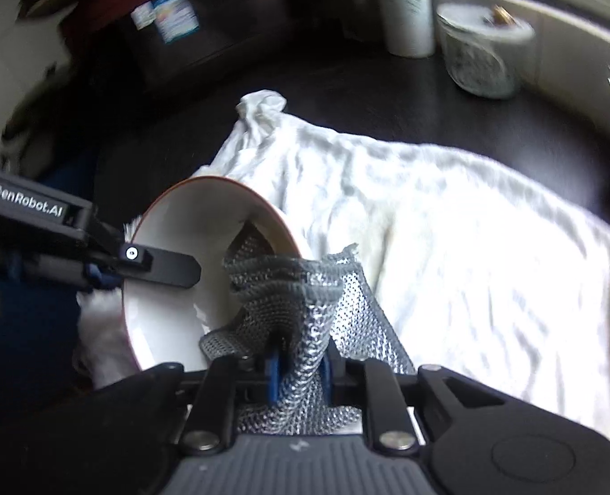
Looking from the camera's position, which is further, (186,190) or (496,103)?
(496,103)

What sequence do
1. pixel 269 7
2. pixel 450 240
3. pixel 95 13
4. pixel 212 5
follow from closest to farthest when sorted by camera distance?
pixel 450 240
pixel 95 13
pixel 212 5
pixel 269 7

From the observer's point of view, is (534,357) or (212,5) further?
(212,5)

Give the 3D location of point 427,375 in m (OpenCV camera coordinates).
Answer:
(0.033, 0.034, 0.081)

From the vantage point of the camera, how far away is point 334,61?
416 mm

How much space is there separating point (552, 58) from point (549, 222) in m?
0.228

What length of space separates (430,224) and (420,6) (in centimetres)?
32.9

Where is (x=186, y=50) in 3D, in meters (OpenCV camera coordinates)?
(-0.155, -0.263, 0.368)

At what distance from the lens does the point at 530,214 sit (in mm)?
195

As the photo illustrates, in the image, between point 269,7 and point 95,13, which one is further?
point 269,7

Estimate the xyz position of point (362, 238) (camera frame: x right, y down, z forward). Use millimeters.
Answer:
(38, -6, 218)

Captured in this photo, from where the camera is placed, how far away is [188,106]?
432 millimetres

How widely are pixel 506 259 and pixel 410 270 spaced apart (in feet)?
0.211

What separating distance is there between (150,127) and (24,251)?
1.183ft

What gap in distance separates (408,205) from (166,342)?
6.98 inches

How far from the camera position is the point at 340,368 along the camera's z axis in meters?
0.097

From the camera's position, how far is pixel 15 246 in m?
0.119

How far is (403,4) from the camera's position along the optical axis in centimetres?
33.2

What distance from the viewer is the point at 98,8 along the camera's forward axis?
27.0cm

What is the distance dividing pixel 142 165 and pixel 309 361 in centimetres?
35.5

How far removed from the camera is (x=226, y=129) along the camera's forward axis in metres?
0.355

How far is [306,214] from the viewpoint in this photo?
24.1 centimetres

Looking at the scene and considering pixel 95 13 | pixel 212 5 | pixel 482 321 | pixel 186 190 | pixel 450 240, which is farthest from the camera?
pixel 212 5
